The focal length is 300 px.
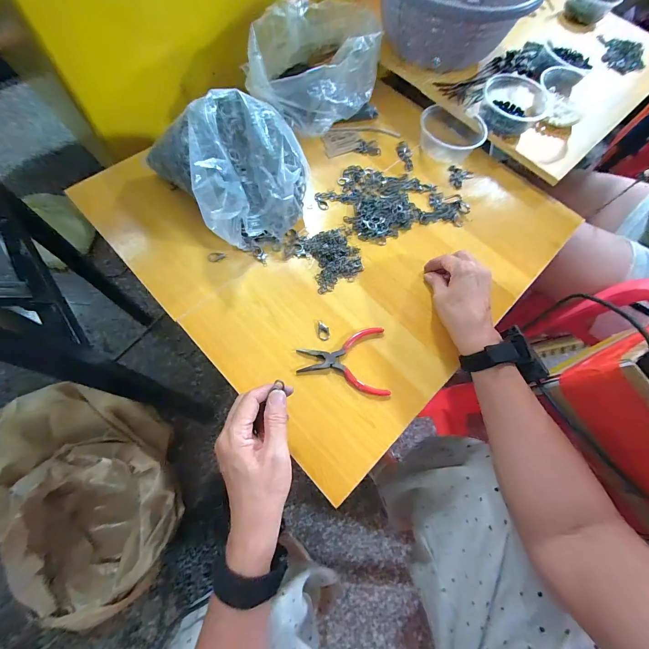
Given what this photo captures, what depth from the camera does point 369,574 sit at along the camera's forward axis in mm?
715

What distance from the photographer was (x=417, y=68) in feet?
1.90

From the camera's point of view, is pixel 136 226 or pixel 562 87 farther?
pixel 562 87

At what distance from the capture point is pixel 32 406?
2.196ft

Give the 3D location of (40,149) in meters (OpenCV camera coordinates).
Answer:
(-1.118, -0.689, 1.198)

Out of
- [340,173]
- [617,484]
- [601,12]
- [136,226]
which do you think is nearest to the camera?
[617,484]

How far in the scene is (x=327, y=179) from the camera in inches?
20.01

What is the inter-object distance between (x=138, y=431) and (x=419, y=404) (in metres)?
0.71

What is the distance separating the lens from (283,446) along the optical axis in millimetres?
272

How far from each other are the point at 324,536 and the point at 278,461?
2.015ft

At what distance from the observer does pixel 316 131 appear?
0.53 metres

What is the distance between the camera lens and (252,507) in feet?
0.81

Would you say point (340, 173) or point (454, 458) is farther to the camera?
point (340, 173)

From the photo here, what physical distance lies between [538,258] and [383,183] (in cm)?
26.9

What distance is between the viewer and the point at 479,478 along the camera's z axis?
0.38 m

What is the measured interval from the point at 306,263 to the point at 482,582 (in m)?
0.45

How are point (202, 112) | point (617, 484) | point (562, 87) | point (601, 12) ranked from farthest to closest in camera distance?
point (601, 12)
point (562, 87)
point (202, 112)
point (617, 484)

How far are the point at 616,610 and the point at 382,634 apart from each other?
25.92 inches

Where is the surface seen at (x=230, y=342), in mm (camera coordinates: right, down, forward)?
(-119, 23, 386)

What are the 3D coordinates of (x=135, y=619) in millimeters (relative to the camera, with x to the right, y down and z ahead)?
(-413, 645, 665)

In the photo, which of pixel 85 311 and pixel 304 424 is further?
pixel 85 311

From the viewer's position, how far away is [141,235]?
0.43 m

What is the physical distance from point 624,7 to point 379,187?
162.4 cm
